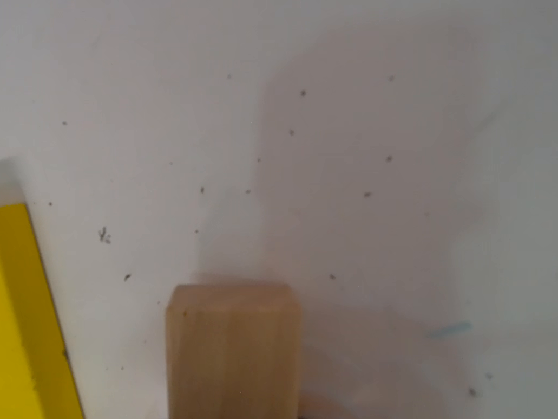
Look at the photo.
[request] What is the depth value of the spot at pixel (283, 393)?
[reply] 7.7 centimeters
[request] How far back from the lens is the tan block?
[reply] 7.6 centimeters
